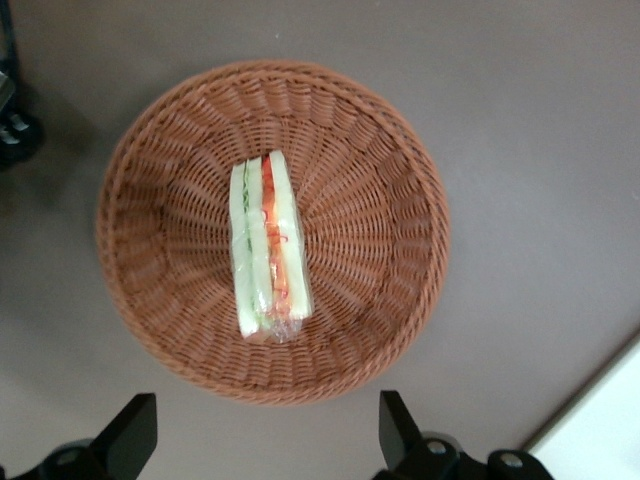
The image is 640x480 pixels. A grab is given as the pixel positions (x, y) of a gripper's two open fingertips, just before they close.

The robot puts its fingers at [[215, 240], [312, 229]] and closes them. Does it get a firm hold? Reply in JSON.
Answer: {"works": true}

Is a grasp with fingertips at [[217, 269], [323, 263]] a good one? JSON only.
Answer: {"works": true}

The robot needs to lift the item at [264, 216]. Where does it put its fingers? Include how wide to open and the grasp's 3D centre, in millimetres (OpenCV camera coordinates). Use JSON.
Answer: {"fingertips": [[217, 254], [313, 237]], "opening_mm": 76, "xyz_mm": [-45, 1, 301]}

